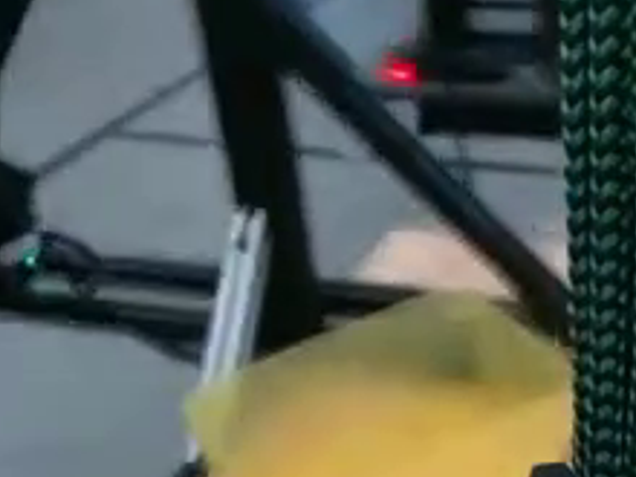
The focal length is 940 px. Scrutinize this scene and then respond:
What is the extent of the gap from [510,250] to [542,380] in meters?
0.082

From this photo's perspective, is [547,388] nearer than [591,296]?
No

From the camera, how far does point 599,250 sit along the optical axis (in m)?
0.081

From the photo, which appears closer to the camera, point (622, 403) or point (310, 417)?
point (622, 403)

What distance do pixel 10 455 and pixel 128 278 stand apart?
4.158 feet

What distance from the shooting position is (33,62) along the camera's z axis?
157.56 inches

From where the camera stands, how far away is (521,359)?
0.515 metres

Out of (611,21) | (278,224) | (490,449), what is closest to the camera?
(611,21)

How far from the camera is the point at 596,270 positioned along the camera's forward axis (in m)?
0.082

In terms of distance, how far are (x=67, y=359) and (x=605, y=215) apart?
2125 millimetres

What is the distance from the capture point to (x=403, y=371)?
21.87 inches

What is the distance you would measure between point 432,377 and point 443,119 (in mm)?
411

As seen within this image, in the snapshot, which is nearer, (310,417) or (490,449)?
(490,449)

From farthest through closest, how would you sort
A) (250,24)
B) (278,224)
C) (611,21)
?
(278,224) → (250,24) → (611,21)

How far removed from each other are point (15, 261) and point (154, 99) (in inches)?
112.29

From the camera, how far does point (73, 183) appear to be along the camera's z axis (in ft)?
9.953

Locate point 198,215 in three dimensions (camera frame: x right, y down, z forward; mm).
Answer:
(-313, -57, 2743)

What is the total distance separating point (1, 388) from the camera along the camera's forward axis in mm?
2058

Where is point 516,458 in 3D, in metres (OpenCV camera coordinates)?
(0.104, 0.115, 0.474)

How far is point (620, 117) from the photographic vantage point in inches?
3.05

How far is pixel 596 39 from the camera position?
0.076m

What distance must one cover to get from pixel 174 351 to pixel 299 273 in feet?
0.418

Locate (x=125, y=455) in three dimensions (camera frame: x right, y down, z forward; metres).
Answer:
(-0.346, 0.406, 1.813)
